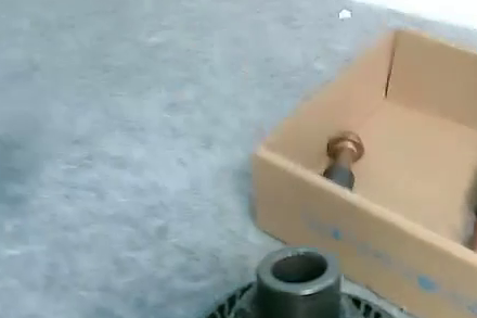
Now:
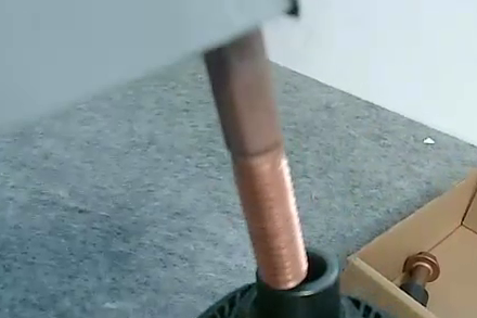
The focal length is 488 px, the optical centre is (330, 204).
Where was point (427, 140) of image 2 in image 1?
[342, 13]
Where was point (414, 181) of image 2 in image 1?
[333, 60]
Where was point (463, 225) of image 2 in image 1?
[387, 98]
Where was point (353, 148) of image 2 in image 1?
[265, 35]
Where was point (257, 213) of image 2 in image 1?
moved
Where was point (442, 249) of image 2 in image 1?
[367, 126]
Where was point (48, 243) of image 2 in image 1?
out of view
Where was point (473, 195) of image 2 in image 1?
[392, 63]
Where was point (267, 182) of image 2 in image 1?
moved
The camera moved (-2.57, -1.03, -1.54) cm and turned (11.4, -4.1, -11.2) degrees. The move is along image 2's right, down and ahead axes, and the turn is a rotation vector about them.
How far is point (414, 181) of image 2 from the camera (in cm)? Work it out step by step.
In image 1: (333, 60)
Lens distortion: small
Corrected for the turn = (333, 60) rotated by (-11.4, 4.1, 11.2) degrees = (385, 167)
Parallax in x = 385 − 414 = -29 px
Pixels from centre = 385 − 330 = 55 px
Depth = (focal length × move right − pixels from centre × move ahead) ÷ parallax = (488 × (-2.57) − 55 × (-1.54)) ÷ (-29) = (-1254.16 − (-84.7)) ÷ (-29) = -1169.46 ÷ (-29) = 40.3 cm
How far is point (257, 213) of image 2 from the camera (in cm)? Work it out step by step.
In image 1: it moved, so can't triangulate
Depth ≈ 9.1 cm
